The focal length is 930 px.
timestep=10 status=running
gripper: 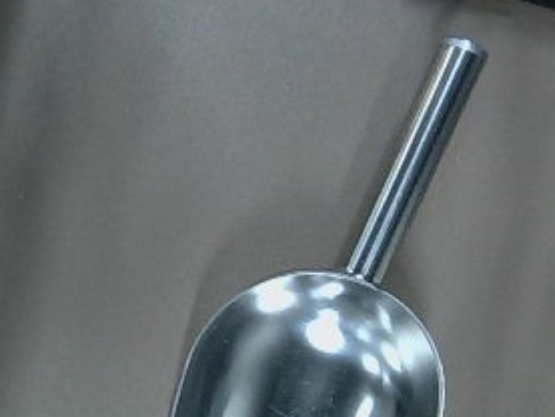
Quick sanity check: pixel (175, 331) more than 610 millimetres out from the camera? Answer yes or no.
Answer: no
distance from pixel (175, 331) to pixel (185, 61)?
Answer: 113 millimetres
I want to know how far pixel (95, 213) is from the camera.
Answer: 378 millimetres
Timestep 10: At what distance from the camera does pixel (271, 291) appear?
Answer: 345 millimetres
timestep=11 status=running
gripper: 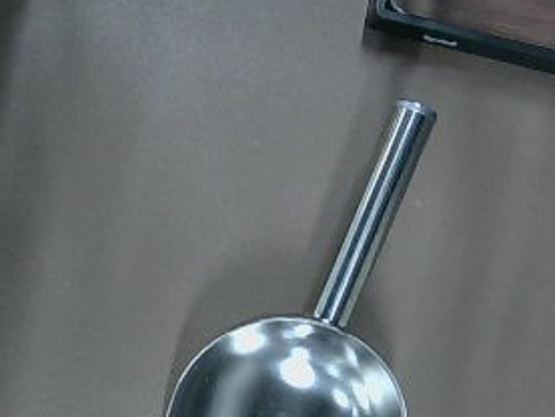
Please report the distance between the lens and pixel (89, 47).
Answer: 417 millimetres
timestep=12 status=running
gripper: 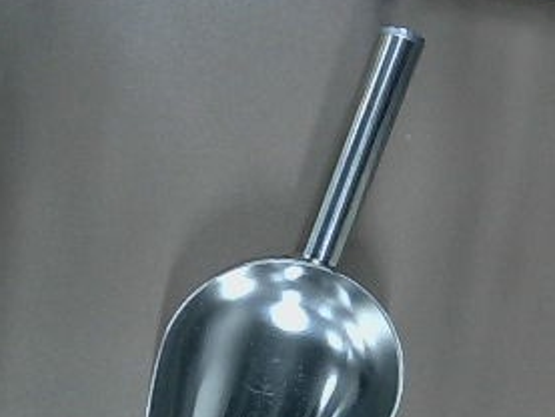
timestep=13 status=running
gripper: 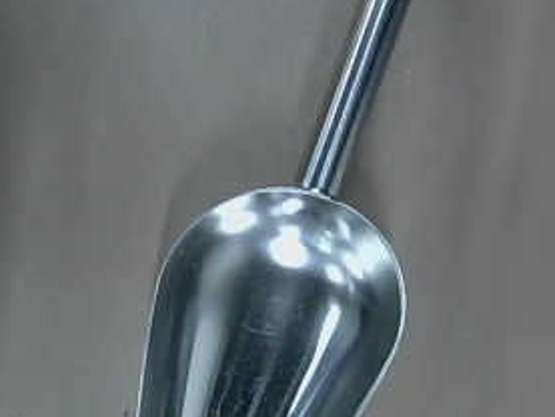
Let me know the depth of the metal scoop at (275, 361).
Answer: 373 millimetres
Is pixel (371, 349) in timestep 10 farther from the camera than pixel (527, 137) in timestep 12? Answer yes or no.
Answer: no
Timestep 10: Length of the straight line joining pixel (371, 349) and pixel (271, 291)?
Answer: 44 millimetres
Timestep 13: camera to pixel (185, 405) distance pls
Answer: 373 millimetres
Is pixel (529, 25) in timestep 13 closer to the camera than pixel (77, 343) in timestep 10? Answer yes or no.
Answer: no
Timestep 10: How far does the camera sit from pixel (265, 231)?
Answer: 389 millimetres
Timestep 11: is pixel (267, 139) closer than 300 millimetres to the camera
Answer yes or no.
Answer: no
